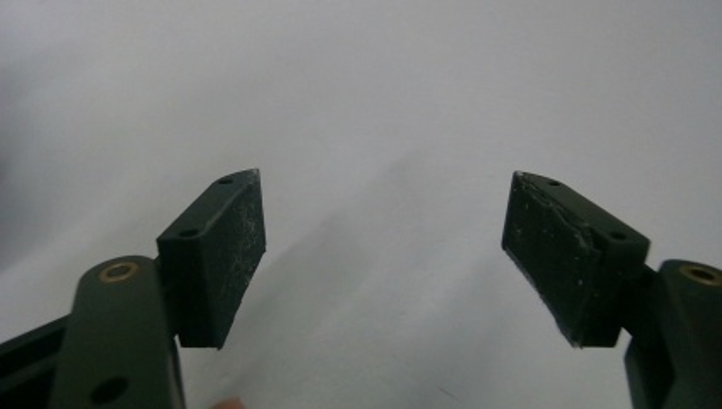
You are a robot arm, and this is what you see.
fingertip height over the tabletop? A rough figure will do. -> 4 centimetres
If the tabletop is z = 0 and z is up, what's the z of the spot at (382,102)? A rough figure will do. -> 0 centimetres
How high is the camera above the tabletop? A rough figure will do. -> 14 centimetres
